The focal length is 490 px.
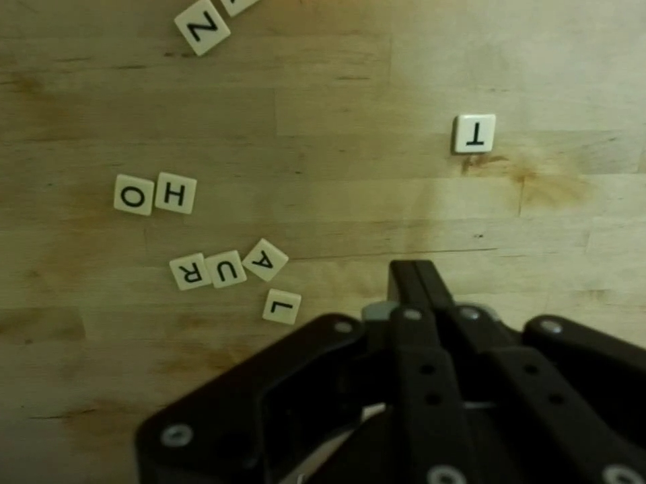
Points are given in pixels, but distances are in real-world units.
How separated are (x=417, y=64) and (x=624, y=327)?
205 mm

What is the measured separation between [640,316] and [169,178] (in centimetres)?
28.4

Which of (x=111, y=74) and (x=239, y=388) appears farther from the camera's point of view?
(x=111, y=74)

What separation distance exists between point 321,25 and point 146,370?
218mm

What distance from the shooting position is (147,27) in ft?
0.74

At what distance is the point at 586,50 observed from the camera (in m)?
0.24

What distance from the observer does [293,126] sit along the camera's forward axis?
0.25 metres

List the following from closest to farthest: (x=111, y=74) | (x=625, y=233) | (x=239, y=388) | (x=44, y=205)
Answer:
(x=239, y=388), (x=111, y=74), (x=44, y=205), (x=625, y=233)

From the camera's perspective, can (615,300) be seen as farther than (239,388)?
Yes

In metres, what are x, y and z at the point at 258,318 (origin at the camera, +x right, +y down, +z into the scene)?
(-0.038, 0.045, 0.287)

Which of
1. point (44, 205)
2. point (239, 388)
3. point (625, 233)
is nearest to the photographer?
point (239, 388)

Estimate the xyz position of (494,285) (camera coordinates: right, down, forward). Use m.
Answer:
(0.099, 0.025, 0.286)

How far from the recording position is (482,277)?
0.931 ft

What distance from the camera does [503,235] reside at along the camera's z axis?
27.5cm

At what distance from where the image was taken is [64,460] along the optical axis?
0.32 meters

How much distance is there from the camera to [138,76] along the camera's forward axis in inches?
9.19

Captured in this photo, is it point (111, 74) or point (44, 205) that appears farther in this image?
point (44, 205)

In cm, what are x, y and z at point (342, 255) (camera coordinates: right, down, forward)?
(1.1, 0.7, 27.4)

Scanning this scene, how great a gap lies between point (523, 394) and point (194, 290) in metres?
0.22

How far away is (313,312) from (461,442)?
0.701ft

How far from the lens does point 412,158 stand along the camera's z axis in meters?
0.26

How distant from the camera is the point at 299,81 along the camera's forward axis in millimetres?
238

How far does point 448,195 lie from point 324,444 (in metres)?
0.18
